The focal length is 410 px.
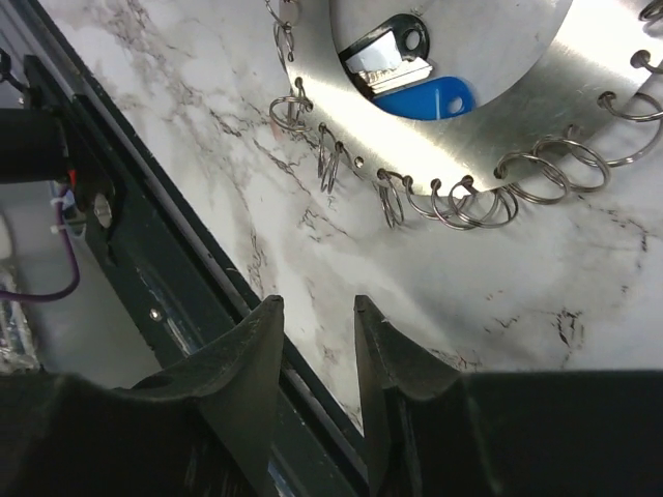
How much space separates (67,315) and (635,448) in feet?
1.972

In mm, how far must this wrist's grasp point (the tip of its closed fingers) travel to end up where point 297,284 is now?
72

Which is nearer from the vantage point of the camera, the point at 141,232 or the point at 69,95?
the point at 141,232

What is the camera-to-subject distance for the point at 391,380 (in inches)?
2.88

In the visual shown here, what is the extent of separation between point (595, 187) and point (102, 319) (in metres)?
0.457

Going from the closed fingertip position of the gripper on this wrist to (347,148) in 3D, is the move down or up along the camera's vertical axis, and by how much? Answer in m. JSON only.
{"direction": "up", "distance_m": 0.062}

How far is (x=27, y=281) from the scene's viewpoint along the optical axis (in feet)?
1.969

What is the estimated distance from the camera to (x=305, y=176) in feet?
0.652

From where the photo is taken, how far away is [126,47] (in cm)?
27.9

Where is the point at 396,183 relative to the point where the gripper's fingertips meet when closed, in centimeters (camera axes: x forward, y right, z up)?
(0.7, 3.0, 4.5)

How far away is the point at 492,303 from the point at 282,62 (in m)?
0.140

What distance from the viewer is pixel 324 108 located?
0.551 feet

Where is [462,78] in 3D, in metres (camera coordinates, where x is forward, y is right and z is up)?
(0.140, 0.045, 0.060)

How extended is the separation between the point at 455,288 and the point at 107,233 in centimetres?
31.7

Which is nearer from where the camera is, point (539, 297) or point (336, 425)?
point (539, 297)

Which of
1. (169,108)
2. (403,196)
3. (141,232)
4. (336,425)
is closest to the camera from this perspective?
(403,196)

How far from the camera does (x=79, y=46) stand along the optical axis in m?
0.325

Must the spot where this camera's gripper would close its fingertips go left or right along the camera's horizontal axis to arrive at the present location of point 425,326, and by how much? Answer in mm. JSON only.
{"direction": "right", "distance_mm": 45}

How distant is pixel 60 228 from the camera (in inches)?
17.13

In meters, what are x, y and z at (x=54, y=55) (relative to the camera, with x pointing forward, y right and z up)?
(0.363, -0.253, 0.176)

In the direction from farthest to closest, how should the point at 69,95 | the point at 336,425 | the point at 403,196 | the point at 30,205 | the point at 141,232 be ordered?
the point at 30,205 → the point at 69,95 → the point at 141,232 → the point at 336,425 → the point at 403,196

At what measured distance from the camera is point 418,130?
5.72 inches

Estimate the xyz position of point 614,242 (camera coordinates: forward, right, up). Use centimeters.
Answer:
(12.2, 8.5, 0.2)

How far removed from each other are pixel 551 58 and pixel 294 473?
10.40 inches

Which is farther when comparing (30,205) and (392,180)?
(30,205)

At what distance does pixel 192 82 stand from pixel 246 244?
10.2 centimetres

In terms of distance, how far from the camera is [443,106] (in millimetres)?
143
